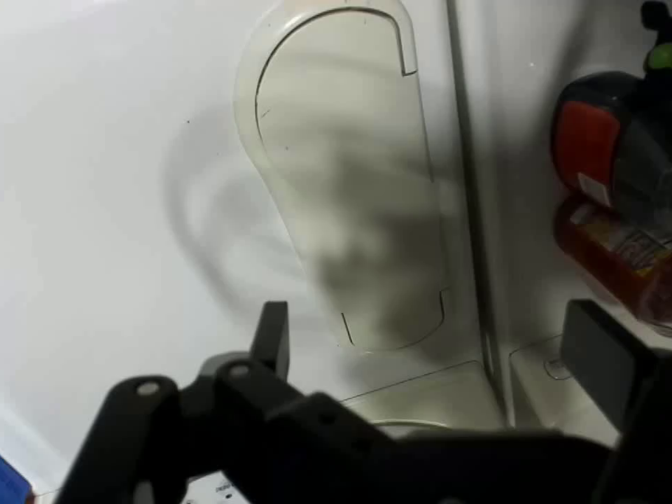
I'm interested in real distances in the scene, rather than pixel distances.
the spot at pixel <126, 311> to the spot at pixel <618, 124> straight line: 15.9 in
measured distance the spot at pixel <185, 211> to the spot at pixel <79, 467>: 12.9 in
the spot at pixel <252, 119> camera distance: 14.4 in
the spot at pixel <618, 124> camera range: 13.8 in
